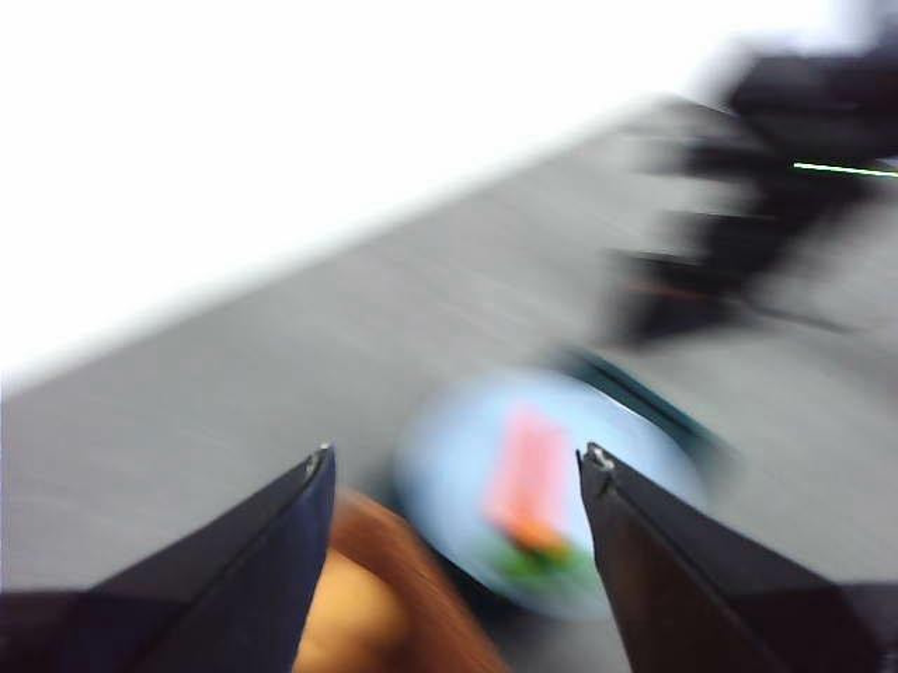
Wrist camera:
1. What distance lies between the carrot at column 526, row 477 and the tips of the gripper? I need it in m.
about 0.389 meters
